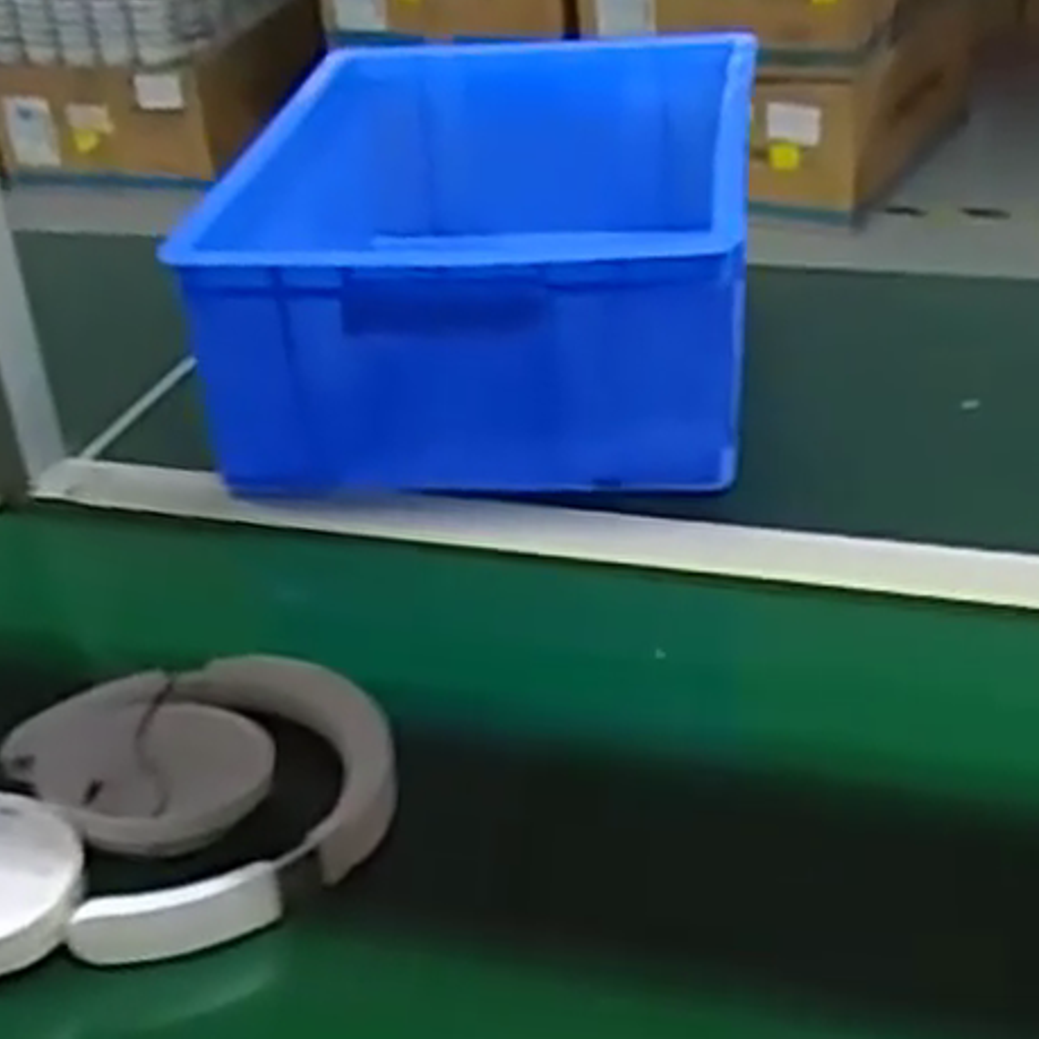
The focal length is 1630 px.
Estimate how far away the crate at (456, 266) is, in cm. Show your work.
Endpoints: (160, 255), (746, 255)
Real size ≈ 36.7 cm
Apparent size = 746 - 160 = 586 px
Depth = focal length · real size / apparent size = 1630 · 36.7 / 586 = 102.1 cm
